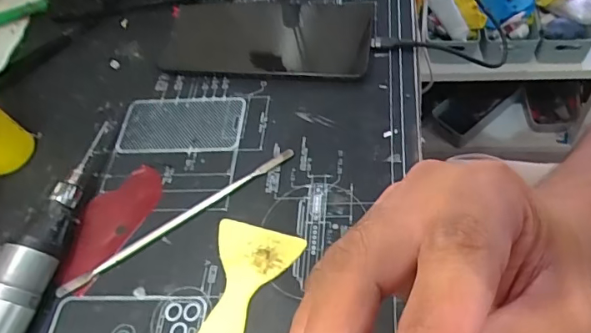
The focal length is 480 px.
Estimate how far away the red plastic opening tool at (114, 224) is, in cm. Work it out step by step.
Opposite edges: (152, 167), (58, 283)
Real size across the line of sight ~ 9.5 cm
Apparent size = sqrt((152 - 58)**2 + (283 - 167)**2) = 149 px
Distance = focal length * real size / apparent size = 480 * 9.5 / 149 = 30.6 cm
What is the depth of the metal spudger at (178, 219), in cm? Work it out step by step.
Opposite edges: (55, 296), (293, 152)
Real size across the line of sight ~ 17.7 cm
Apparent size = sqrt((293 - 55)**2 + (296 - 152)**2) = 278 px
Distance = focal length * real size / apparent size = 480 * 17.7 / 278 = 30.6 cm
